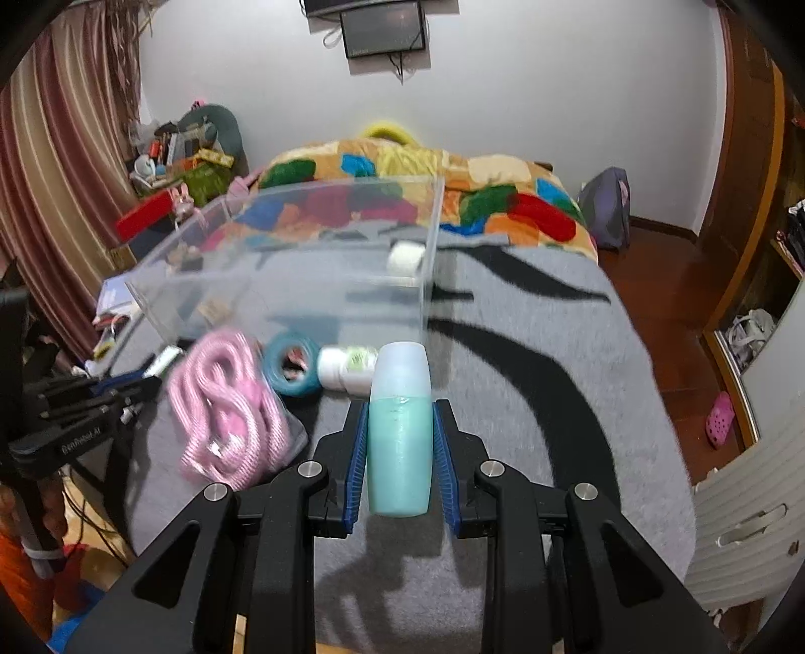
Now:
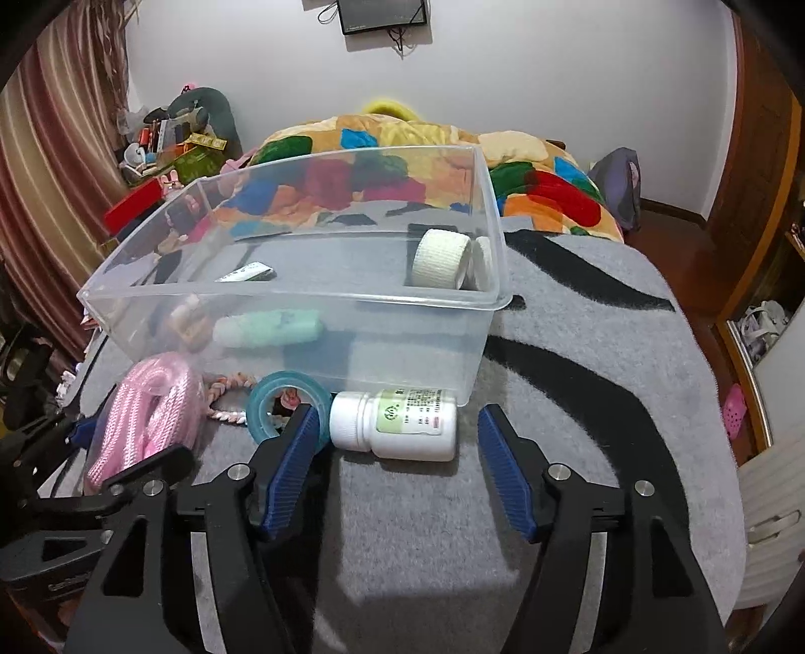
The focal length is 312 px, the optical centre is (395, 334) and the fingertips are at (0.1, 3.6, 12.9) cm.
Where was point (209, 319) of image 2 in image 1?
[230, 304]
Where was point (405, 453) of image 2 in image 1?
[364, 386]
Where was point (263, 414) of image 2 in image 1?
[275, 366]
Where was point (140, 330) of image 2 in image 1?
[172, 314]
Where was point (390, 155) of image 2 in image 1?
[386, 180]
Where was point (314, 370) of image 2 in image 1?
[310, 333]
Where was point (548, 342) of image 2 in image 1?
[489, 323]
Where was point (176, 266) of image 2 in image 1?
[201, 268]
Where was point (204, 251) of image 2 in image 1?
[223, 258]
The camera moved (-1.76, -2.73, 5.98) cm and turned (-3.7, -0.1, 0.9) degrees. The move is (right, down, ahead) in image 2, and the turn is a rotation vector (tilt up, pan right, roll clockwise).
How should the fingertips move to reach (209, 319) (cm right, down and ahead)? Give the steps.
Match in image 1: (230, 304)
Lens distortion: too large to triangulate
Depth ≈ 11.9 cm
Right of the camera ≈ -8.2 cm
Down from the camera ≈ -0.7 cm
From the fingertips = (right, down, depth) − fingertips = (-8.2, -0.7, 11.9) − (0.1, 3.6, 12.9) = (-8.3, -4.3, -1.0) cm
Is that point where the fingertips would close? no
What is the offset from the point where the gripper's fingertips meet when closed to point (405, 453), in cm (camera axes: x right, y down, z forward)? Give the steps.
Match in image 1: (364, 386)
Lens distortion: small
Without the rotation = (364, 386) rotated by (3.7, 0.1, -0.9) degrees = (365, 366)
Parallax in y = 366 − 453 = -87 px
Pixels from centre = 366 − 334 = 32 px
Depth = (focal length × move down − pixels from centre × move ahead) ÷ parallax = (312 × (-2.73) − 32 × 5.98) ÷ (-87) = (-851.76 − 191.36) ÷ (-87) = -1043.12 ÷ (-87) = 12.0 cm
Right of the camera ≈ 0.4 cm
Down from the camera ≈ 4.9 cm
From the fingertips = (right, down, depth) − fingertips = (0.4, 4.9, 12.0) − (0.1, 3.6, 12.9) = (0.3, 1.3, -0.9) cm
Is that point where the fingertips would close? yes
